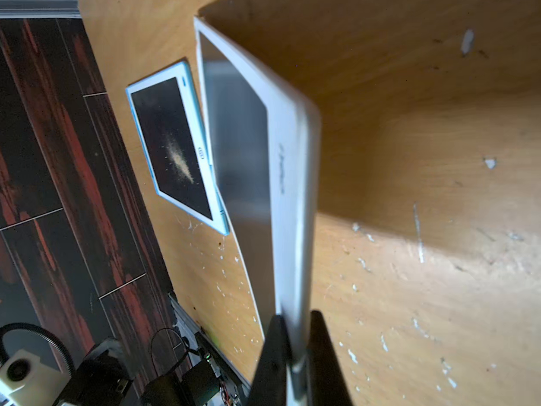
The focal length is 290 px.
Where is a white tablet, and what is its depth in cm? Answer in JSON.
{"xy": [162, 95], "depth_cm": 36.9}
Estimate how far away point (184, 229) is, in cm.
49.5
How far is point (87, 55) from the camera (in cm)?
70.6
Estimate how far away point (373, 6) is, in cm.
13.2
